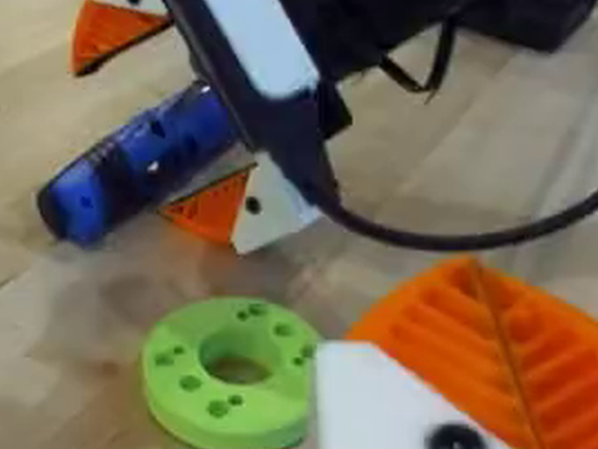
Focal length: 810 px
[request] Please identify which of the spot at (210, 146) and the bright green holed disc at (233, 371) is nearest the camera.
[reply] The bright green holed disc at (233, 371) is the nearer one.
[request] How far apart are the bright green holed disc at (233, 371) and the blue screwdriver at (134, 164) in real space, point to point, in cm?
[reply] About 15.2 cm.
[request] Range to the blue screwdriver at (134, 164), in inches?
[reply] Looks like 18.7 in.
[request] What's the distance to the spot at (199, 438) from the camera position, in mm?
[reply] The spot at (199, 438) sits about 344 mm away.
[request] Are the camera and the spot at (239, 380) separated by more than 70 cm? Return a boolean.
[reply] false
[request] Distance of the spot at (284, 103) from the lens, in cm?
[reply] Estimated at 26.0 cm.
